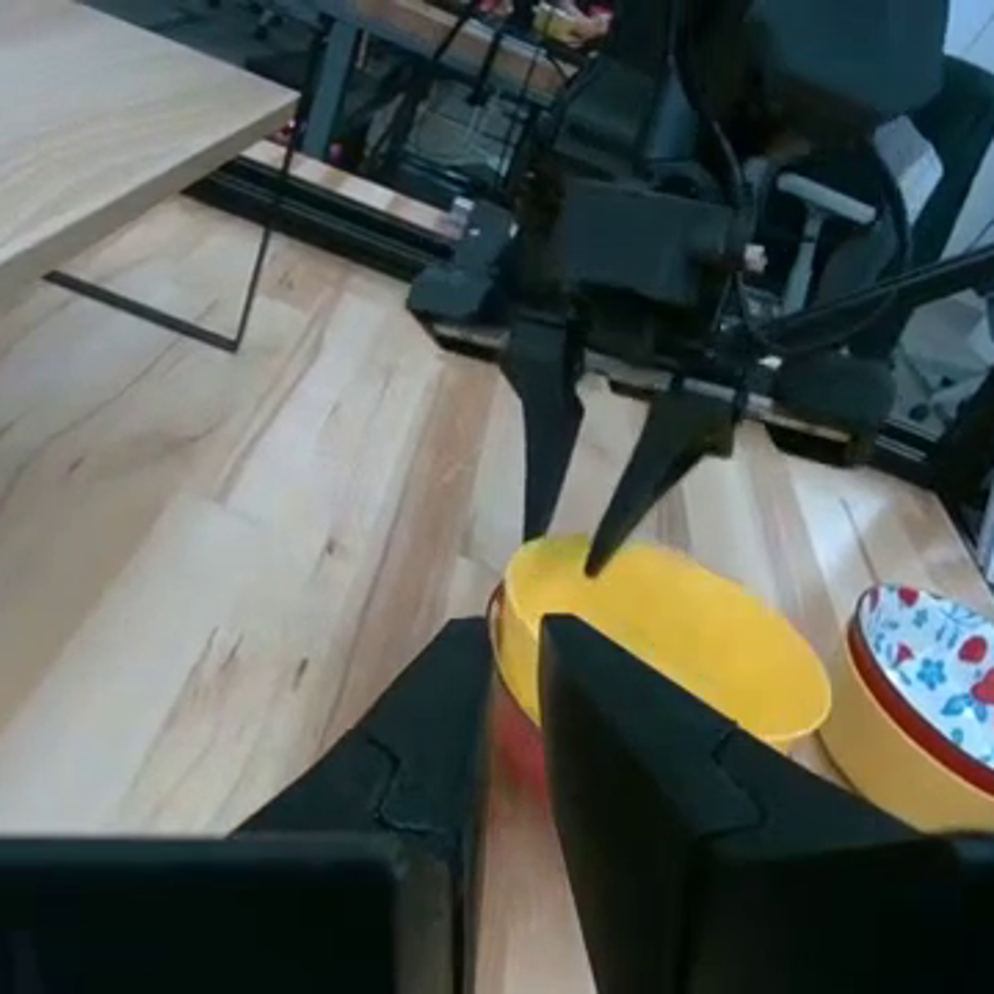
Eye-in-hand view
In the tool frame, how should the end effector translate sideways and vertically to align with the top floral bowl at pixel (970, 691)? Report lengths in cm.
It's 25.1 centimeters right and 18.0 centimeters down.
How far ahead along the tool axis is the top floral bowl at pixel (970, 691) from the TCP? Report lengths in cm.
Estimated 28.5 centimeters.
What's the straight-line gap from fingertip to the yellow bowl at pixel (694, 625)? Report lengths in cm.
Close to 25.8 centimeters.
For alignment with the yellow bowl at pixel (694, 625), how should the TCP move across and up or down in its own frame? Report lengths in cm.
Move the gripper 8.9 centimeters right and 10.8 centimeters down.
